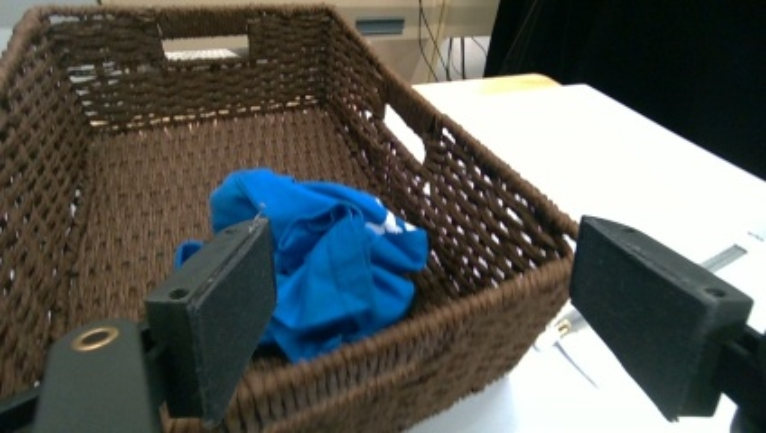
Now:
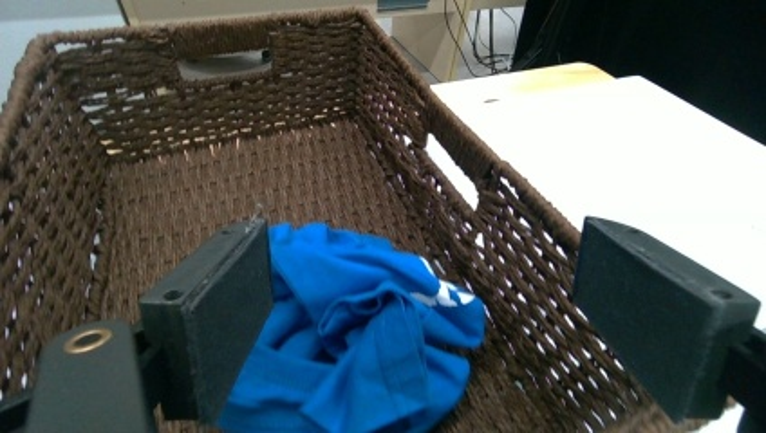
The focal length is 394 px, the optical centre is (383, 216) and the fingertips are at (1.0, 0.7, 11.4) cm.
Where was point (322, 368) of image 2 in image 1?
[281, 278]
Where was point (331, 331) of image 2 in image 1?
[290, 247]
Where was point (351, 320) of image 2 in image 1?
[308, 237]
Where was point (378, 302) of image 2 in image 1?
[331, 217]
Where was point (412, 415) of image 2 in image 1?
[359, 315]
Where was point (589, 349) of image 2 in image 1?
[510, 256]
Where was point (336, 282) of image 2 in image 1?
[296, 204]
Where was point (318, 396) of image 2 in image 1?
[279, 298]
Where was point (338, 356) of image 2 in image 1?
[297, 272]
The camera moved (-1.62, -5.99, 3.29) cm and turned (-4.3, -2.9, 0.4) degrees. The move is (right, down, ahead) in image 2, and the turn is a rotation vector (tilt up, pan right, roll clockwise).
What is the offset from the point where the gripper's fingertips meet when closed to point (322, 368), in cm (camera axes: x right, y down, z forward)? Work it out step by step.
In image 1: (281, 278)
Lens distortion: small
With the camera's turn undone = (281, 278) rotated by (4.3, 2.9, -0.4) degrees = (303, 248)
Disparity in y = 248 - 368 = -120 px
Pixels from centre = 248 - 216 = 32 px
Depth = (focal length * move down - pixels from centre * move ahead) / disparity = (394 * (-5.99) - 32 * 3.29) / (-120) = (-2360.06 - 105.28) / (-120) = -2465.34 / (-120) = 20.5 cm
Right of the camera = (x - centre x) * depth / focal length = (322 - 383) * 20.5 / 394 = -3.2 cm
Down from the camera = (y - centre y) * depth / focal length = (368 - 216) * 20.5 / 394 = 7.9 cm
Offset = (right, down, depth) - fingertips = (-3.2, 7.9, 20.5) - (1.0, 0.7, 11.4) = (-4.2, 7.2, 9.1) cm
Is that point where the fingertips would close? no
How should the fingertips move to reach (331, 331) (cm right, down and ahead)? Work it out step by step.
In image 1: (290, 247)
Lens distortion: small
With the camera's turn undone = (290, 247) rotated by (4.3, 2.9, -0.4) degrees = (311, 218)
Disparity in y = 218 - 331 = -113 px
Pixels from centre = 218 - 216 = 2 px
Depth = (focal length * move down - pixels from centre * move ahead) / disparity = (394 * (-5.99) - 2 * 3.29) / (-113) = (-2360.06 - 6.58) / (-113) = -2366.64 / (-113) = 20.9 cm
Right of the camera = (x - centre x) * depth / focal length = (331 - 383) * 20.9 / 394 = -2.8 cm
Down from the camera = (y - centre y) * depth / focal length = (331 - 216) * 20.9 / 394 = 6.1 cm
Offset = (right, down, depth) - fingertips = (-2.8, 6.1, 20.9) - (1.0, 0.7, 11.4) = (-3.8, 5.4, 9.5) cm
Is that point where the fingertips would close? no
